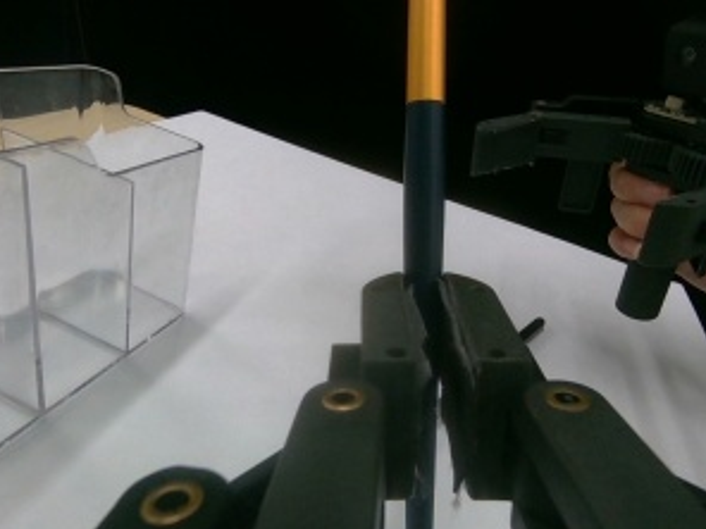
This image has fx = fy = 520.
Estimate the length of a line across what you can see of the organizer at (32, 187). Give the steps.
True span ≈ 12.7 cm
Edges: (34, 70), (34, 420)
Apparent span = 420 - 70 = 350 px
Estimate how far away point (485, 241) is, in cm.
43.1
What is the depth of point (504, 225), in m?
0.477
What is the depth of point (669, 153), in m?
0.237
